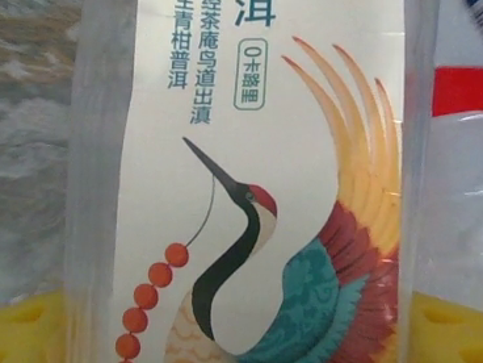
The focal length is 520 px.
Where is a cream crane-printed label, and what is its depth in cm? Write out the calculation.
Location: (253, 326)
Opposite edges: (127, 124), (399, 131)
Size in the image = √((399 − 127)² + (131 − 124)²) = 272 px
Real size ≈ 3.9 cm
Distance = focal length × real size / size in the image = 520 × 3.9 / 272 = 7.5 cm
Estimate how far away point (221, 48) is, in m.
0.075
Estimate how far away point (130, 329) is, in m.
0.070
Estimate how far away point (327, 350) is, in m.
0.071
